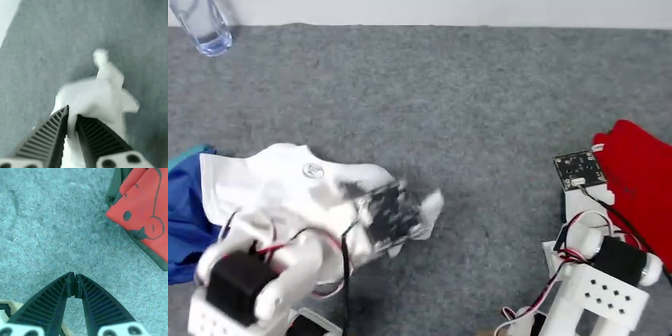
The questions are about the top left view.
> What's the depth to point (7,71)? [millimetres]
440 millimetres
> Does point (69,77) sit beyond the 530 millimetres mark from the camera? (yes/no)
no
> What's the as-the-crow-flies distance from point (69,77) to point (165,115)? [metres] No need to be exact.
0.20 metres
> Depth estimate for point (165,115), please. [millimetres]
260 millimetres
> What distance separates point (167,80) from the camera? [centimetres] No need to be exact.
27 centimetres
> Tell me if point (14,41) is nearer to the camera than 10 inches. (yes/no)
no
